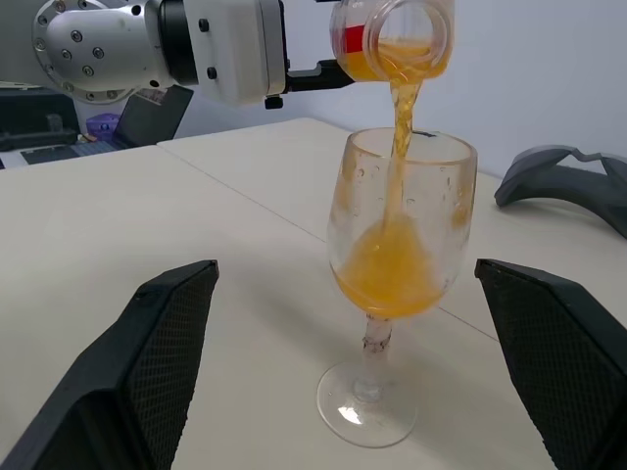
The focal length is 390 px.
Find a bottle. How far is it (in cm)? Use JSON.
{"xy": [393, 56], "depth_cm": 17.7}
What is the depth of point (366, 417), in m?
0.244
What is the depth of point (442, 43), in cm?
17.4
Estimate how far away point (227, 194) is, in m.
0.530
